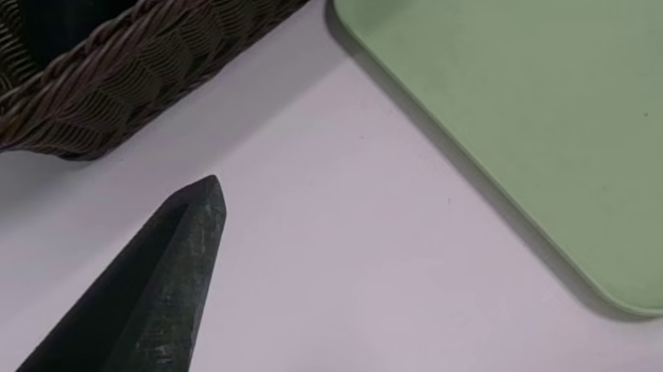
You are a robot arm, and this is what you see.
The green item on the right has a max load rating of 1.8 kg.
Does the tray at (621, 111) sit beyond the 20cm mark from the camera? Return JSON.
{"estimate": true}
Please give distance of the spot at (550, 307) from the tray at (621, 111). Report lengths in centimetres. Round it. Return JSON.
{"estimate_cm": 11}
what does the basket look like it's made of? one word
Wicker
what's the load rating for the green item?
It's rated for a max load of 1.8 kg.
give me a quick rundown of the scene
A pale, whitish surface with a dark brown woven basket at the top left and a light green tray-like item with rounded corners at the right. A dark, pointed gripper finger comes in from the bottom left. The middle of the surface is clear.
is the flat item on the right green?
Yes, it's a light green.
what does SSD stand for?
Solid-state drive
